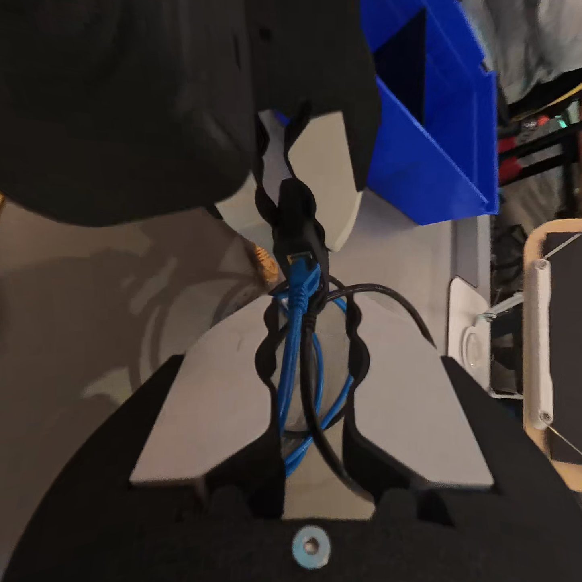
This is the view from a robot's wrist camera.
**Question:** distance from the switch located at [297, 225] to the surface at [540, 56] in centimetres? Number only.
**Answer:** 133.4

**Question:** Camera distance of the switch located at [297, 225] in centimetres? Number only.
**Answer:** 16.9

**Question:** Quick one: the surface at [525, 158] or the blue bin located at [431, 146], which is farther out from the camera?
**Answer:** surface at [525, 158]

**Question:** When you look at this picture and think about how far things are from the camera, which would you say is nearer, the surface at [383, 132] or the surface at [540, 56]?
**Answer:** surface at [383, 132]

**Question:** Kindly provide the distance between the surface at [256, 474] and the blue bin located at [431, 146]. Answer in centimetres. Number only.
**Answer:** 33.2

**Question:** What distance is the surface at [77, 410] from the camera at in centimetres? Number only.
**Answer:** 18.9

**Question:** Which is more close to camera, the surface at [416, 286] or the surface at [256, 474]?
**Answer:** surface at [256, 474]

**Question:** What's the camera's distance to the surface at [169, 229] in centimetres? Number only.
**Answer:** 24.2

